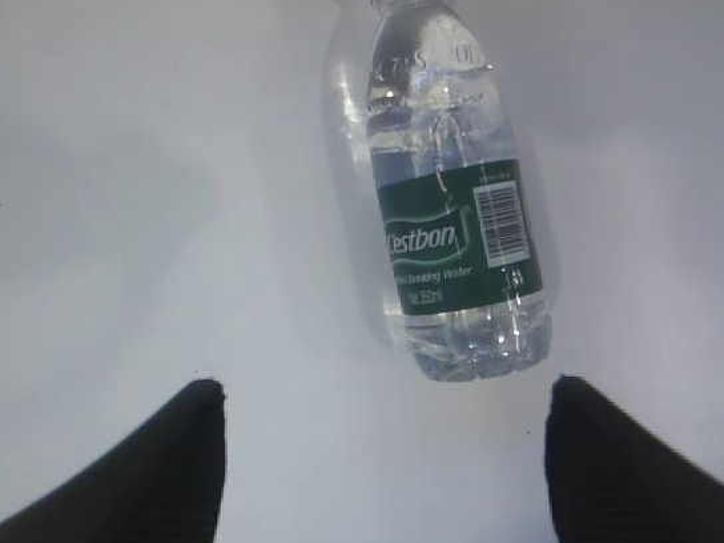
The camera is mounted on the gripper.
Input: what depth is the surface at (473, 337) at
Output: Roughly 10.2 in from the viewpoint.
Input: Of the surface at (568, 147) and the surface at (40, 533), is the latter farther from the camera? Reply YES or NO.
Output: NO
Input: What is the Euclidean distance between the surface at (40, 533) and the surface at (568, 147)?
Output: Roughly 11.1 in in a straight line.
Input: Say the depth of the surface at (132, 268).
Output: It's 12.3 in away.
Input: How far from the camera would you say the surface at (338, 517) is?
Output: Its depth is about 12.7 in.
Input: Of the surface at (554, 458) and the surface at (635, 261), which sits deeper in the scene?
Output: The surface at (635, 261) sits farther back.
